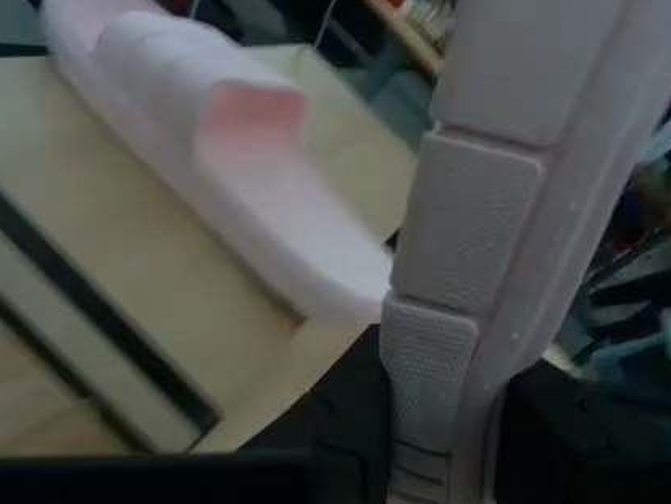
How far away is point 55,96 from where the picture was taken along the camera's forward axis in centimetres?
28.7

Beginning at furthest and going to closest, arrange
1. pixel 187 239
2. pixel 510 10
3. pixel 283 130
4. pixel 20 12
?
pixel 20 12 > pixel 283 130 > pixel 187 239 > pixel 510 10

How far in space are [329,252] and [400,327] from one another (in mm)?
207

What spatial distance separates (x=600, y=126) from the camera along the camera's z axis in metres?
0.06

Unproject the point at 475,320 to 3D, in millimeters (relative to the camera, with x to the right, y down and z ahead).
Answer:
(20, 10, 73)

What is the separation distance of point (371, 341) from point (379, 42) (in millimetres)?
2441

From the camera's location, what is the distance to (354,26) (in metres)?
2.35

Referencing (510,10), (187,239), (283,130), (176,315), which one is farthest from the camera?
(283,130)

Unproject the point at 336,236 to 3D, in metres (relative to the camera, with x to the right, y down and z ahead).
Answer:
(0.001, -0.008, 0.297)

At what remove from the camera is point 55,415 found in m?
0.33

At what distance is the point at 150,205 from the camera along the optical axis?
0.905 ft

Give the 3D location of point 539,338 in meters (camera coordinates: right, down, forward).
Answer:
(0.030, 0.013, 0.073)

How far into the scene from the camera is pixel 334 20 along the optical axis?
236.6cm

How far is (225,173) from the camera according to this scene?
28.0 centimetres

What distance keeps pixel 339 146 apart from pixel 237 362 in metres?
0.26

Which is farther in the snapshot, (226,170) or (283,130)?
(283,130)

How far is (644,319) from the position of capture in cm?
206.9

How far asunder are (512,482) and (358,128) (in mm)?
452

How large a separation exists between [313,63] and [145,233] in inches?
12.94

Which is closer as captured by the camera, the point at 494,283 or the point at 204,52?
the point at 494,283

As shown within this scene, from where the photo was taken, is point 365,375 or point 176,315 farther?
point 176,315

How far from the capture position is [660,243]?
2777 millimetres

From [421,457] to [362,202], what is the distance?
1.135 ft
